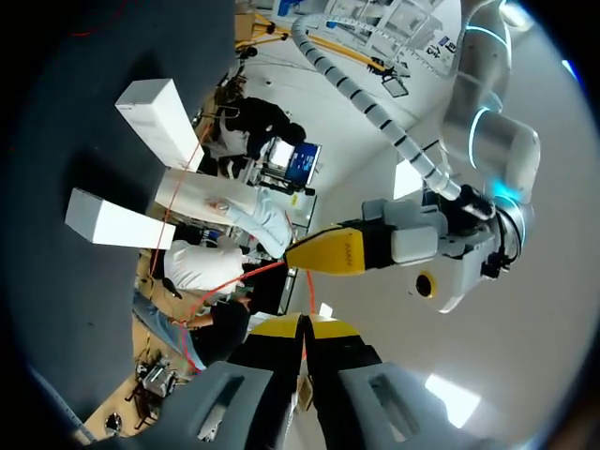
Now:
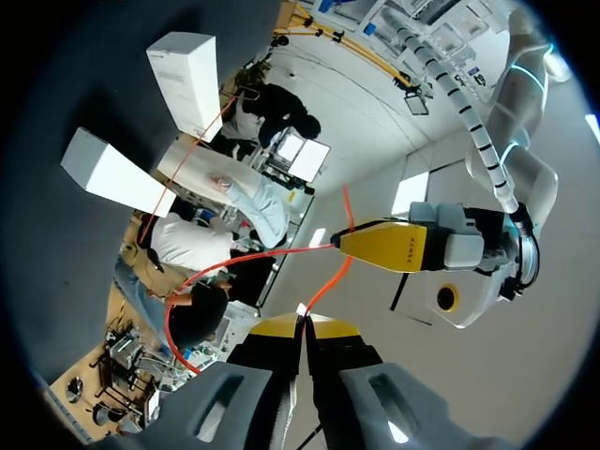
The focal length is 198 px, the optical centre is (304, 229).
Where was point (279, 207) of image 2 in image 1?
[280, 218]
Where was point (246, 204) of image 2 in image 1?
[247, 222]
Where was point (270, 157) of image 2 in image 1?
[264, 166]
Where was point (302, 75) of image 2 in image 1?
[278, 81]
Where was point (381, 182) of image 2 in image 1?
[378, 169]
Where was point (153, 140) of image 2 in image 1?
[143, 180]
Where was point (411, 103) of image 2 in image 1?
[389, 86]
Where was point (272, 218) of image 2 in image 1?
[274, 230]
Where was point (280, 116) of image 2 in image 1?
[264, 129]
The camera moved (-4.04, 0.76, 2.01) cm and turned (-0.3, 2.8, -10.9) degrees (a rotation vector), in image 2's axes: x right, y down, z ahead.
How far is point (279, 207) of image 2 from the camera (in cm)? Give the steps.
Match in image 1: (280, 218)
Lens distortion: small
Corrected for the turn = (280, 218) rotated by (0.3, -2.8, 10.9) degrees = (273, 212)
Disparity in x = 273 − 279 = -6 px, too small to triangulate
Depth ≈ 124.1 cm
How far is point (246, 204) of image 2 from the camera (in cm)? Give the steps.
Match in image 1: (247, 222)
Lens distortion: small
Corrected for the turn = (247, 222) rotated by (0.3, -2.8, 10.9) degrees = (239, 209)
Disparity in x = 239 − 246 = -7 px, too small to triangulate
Depth ≈ 107.5 cm
